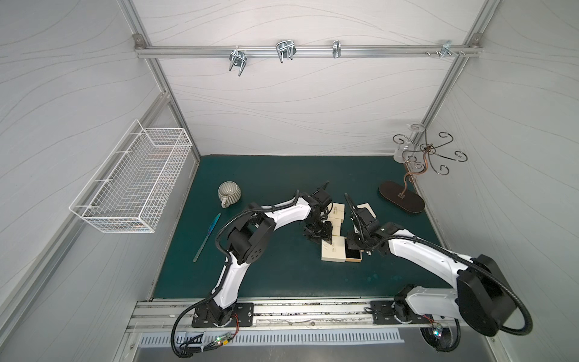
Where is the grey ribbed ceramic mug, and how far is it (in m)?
(229, 191), 1.074 m
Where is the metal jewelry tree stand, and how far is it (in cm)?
(420, 150), 82.4 cm
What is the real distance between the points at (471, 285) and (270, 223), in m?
0.422
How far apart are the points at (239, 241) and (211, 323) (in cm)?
39.7
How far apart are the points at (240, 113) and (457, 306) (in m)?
1.028
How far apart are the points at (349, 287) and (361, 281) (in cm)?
5.3
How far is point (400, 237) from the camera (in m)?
0.587
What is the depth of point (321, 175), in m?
1.180
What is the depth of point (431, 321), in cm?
73.6
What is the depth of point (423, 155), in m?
0.850
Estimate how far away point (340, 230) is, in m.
0.923
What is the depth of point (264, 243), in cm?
53.7
